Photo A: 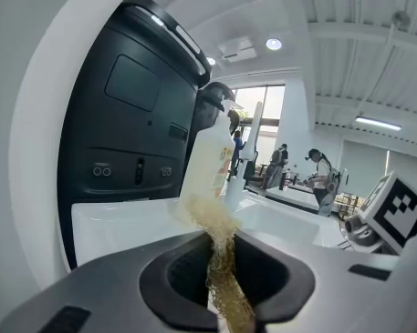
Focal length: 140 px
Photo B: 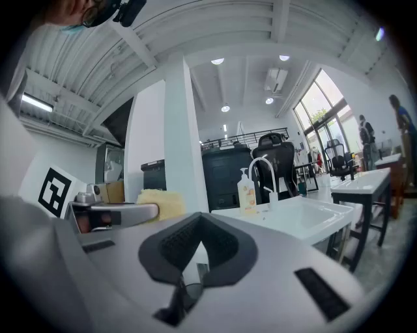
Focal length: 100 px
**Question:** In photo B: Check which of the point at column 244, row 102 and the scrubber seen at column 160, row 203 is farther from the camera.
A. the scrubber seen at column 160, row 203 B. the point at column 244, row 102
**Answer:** B.

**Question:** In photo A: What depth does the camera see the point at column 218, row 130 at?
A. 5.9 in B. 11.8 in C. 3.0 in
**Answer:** B.

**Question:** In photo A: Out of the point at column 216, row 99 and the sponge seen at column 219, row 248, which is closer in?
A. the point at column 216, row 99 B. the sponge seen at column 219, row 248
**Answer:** B.

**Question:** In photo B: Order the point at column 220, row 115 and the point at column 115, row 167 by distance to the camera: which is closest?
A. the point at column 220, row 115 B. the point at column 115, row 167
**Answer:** B.

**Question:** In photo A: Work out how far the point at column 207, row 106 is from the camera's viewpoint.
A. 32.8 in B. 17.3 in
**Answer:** A.

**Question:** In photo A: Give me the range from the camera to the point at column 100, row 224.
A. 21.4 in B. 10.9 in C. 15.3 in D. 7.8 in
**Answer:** D.

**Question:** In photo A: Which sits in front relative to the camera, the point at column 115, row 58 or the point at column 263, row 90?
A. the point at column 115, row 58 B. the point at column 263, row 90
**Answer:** A.

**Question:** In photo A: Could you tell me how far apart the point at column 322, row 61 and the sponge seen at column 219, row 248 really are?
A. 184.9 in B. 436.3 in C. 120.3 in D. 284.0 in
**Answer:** C.

